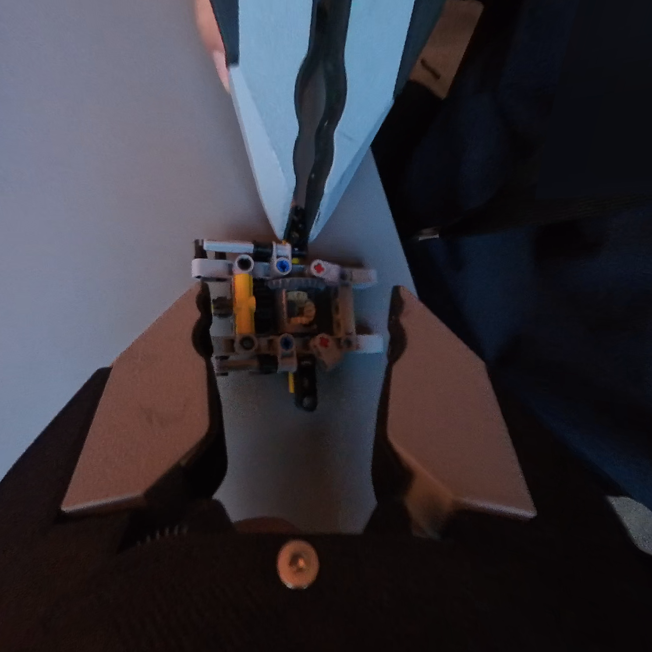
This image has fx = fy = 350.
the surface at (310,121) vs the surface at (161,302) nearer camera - the surface at (161,302)
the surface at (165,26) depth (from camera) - 0.181m
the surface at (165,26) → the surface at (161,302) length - 0.155m
